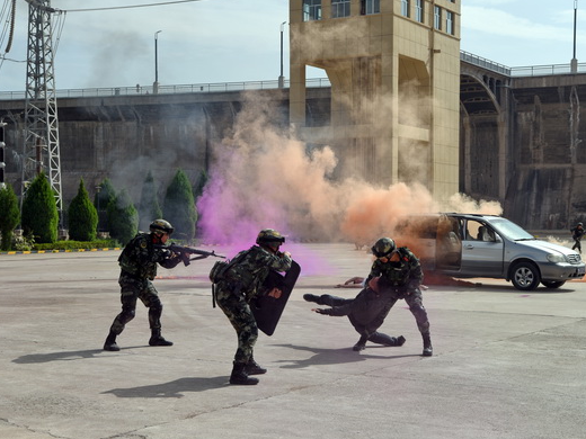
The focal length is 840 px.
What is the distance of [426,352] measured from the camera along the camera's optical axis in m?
9.94

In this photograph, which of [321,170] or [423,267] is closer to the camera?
[423,267]

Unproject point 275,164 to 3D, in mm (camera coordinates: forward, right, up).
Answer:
(24295, -506, 1587)

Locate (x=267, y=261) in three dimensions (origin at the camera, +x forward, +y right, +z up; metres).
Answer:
(8.35, -0.25, -0.42)

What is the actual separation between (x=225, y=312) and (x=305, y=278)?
1385 centimetres

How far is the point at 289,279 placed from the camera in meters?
8.59

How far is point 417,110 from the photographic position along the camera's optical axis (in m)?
40.8

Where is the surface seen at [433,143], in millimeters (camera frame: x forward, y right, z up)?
(40556, 6820, 3697)

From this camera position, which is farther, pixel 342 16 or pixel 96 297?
pixel 342 16

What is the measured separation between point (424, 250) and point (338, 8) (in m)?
19.2

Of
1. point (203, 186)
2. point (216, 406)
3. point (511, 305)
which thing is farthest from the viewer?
point (203, 186)

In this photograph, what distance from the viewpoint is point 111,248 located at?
45.0 meters

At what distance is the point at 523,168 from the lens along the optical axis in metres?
74.9

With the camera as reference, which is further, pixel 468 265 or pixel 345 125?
pixel 345 125

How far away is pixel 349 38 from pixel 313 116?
34.3 m

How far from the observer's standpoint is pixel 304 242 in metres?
30.6

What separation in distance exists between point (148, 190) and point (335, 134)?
24299mm

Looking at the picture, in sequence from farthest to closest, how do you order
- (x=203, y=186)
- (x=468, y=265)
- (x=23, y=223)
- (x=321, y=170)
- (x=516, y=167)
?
(x=516, y=167) > (x=203, y=186) > (x=23, y=223) > (x=321, y=170) > (x=468, y=265)

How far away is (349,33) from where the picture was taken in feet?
120

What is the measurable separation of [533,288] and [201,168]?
62645 millimetres

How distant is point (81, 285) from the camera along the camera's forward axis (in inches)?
795

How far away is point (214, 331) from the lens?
39.4ft

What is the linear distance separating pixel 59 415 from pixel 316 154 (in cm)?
1781
